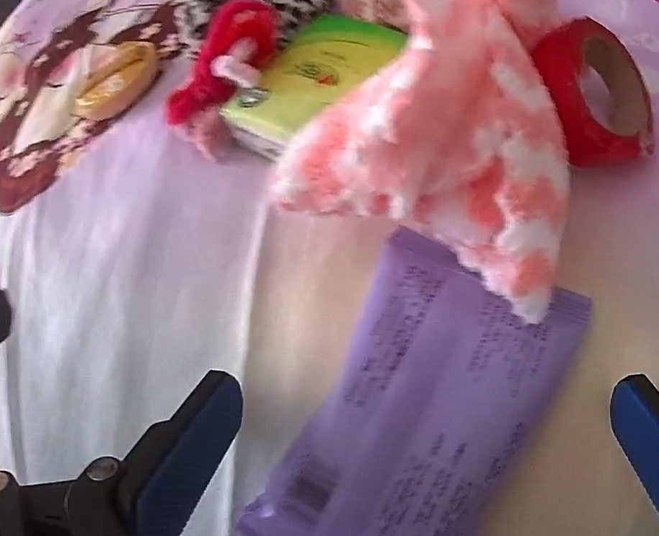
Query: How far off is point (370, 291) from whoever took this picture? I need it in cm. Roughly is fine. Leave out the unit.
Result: 12
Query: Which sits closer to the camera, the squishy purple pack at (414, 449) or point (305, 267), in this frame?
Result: squishy purple pack at (414, 449)
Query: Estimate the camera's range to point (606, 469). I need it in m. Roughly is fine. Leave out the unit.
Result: 0.10
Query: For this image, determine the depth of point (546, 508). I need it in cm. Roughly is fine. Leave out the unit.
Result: 10
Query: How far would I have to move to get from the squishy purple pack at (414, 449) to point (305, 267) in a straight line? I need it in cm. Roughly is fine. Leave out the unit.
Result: 7
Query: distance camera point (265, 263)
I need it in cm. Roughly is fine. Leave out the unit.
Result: 15
